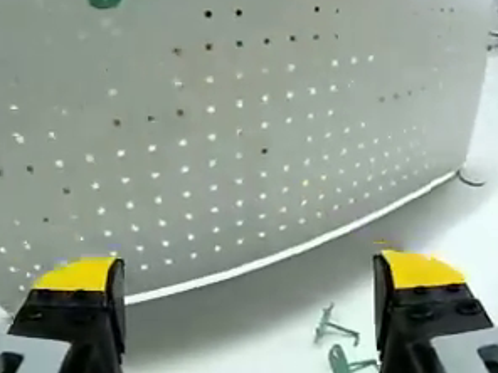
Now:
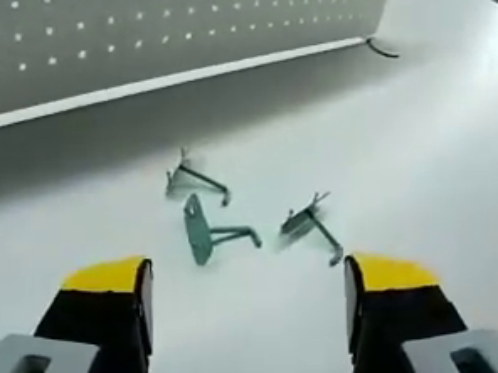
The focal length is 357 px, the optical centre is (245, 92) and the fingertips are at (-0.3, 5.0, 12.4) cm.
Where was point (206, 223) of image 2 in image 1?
[346, 361]
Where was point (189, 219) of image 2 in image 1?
[333, 361]
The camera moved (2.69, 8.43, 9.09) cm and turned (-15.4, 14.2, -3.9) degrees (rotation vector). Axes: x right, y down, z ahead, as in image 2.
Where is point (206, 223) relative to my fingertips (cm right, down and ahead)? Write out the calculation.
In image 1: (346, 361)
Lens distortion: too large to triangulate
Depth by eye ≈ 20.2 cm
Right of the camera ≈ -2.3 cm
Down from the camera ≈ 7.8 cm
Offset = (right, down, depth) - fingertips = (-2.3, 7.8, 20.2) - (-0.3, 5.0, 12.4) = (-2.0, 2.8, 7.8) cm
Would closing now pinch that exact spot? no
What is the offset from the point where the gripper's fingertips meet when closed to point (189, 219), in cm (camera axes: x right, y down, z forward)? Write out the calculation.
In image 1: (333, 361)
Lens distortion: too large to triangulate
Depth by eye ≈ 20.6 cm
Right of the camera ≈ -3.4 cm
Down from the camera ≈ 7.7 cm
Offset = (right, down, depth) - fingertips = (-3.4, 7.7, 20.6) - (-0.3, 5.0, 12.4) = (-3.1, 2.7, 8.2) cm
Would closing now pinch that exact spot? no
